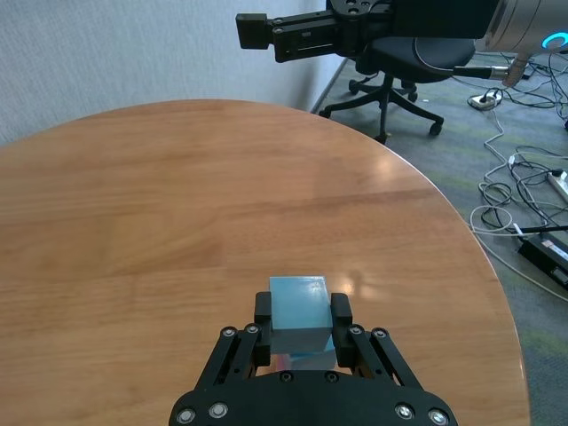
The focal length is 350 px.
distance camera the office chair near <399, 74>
Approximately 130.9cm.

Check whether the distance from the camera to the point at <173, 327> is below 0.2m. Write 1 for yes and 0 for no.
0

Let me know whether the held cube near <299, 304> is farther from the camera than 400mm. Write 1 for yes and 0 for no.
0

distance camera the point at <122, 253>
About 31.9cm.

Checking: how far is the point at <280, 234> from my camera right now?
Approximately 33.4cm.

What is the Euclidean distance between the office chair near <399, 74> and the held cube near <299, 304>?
That's roughly 134.7cm.

